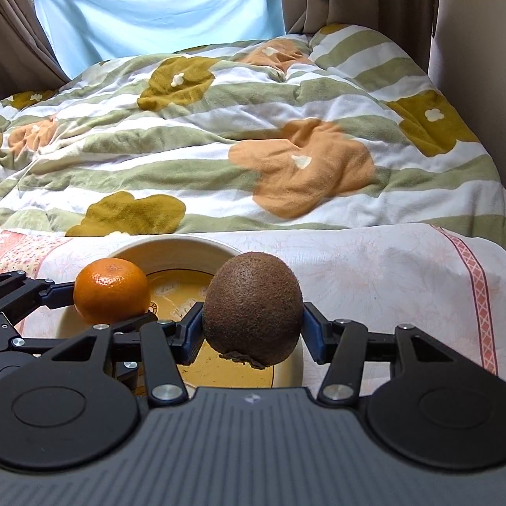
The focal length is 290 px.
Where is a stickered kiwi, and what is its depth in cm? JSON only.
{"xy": [254, 299], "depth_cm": 11.6}
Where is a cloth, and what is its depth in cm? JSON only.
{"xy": [460, 289], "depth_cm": 20.0}
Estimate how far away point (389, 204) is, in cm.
46.9
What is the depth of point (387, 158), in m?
0.518
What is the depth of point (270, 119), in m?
0.609
